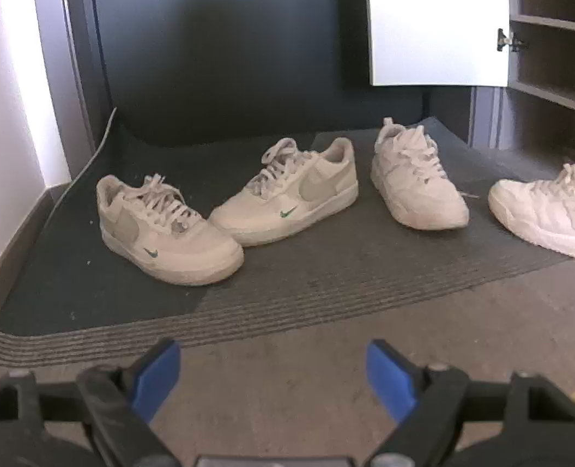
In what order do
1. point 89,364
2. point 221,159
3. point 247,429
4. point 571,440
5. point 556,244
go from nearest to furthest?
1. point 571,440
2. point 247,429
3. point 89,364
4. point 556,244
5. point 221,159

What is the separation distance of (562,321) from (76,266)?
0.691 meters

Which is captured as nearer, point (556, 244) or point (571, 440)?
point (571, 440)

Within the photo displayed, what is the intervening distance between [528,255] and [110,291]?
604mm

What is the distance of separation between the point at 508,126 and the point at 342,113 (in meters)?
0.454

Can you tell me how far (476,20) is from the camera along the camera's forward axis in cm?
79.5

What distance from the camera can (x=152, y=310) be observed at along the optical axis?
1.596ft

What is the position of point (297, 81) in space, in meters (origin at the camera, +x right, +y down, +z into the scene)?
(0.027, -0.385, 0.984)

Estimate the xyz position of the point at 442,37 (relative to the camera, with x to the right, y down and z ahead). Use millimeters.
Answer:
(353, -451, 805)

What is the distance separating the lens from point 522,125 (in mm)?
952

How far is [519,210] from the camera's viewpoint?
0.565 meters

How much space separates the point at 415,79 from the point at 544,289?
571mm

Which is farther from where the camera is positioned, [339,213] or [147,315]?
[339,213]

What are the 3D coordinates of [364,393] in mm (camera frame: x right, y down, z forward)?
(74, 150, 360)

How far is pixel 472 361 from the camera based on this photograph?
37.8cm

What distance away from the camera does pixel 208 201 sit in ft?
2.471

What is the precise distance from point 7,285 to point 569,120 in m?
1.385

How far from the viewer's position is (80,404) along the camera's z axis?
8.4 centimetres

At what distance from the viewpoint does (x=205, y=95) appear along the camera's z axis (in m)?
0.948

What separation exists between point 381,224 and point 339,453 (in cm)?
39.9

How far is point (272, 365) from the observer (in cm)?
40.1

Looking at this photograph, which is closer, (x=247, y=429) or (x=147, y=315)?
(x=247, y=429)

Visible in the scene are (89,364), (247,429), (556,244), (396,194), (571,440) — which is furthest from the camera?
(396,194)
